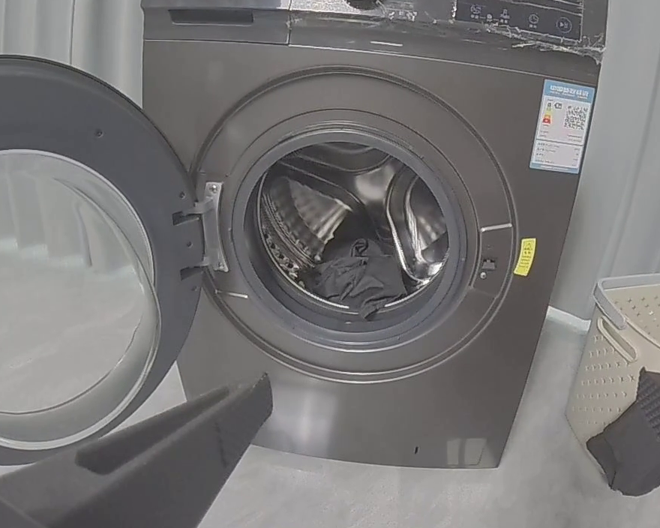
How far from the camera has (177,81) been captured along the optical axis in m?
0.475

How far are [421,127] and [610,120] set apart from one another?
776 mm

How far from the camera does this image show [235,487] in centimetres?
70.0

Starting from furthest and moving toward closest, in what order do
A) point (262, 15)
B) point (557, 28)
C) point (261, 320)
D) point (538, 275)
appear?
point (261, 320)
point (538, 275)
point (262, 15)
point (557, 28)

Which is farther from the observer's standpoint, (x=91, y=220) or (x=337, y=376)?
(x=337, y=376)

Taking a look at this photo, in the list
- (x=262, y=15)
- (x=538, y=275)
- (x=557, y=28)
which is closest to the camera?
(x=557, y=28)

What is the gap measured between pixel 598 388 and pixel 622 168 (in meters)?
0.620

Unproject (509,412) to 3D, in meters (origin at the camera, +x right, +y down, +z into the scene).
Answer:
(0.284, 0.263, 0.602)

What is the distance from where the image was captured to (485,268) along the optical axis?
496 mm

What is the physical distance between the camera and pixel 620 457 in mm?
514

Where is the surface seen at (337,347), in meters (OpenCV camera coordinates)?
(0.009, 0.127, 0.608)

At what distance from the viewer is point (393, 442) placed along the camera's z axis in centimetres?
67.8

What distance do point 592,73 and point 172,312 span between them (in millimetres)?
612

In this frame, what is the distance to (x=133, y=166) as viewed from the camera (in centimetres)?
42.9

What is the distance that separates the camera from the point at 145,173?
0.442 metres

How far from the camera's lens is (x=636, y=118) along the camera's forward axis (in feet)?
2.497

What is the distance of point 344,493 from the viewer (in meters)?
0.688

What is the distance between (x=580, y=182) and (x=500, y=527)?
889 millimetres

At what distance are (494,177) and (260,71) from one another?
31.5 cm

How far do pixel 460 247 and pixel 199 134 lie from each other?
1.226 feet

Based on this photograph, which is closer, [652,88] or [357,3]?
[357,3]

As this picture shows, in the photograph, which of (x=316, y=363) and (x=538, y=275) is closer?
(x=538, y=275)

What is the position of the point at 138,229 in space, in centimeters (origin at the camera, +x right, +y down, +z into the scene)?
(-22.8, -3.4, 46.2)
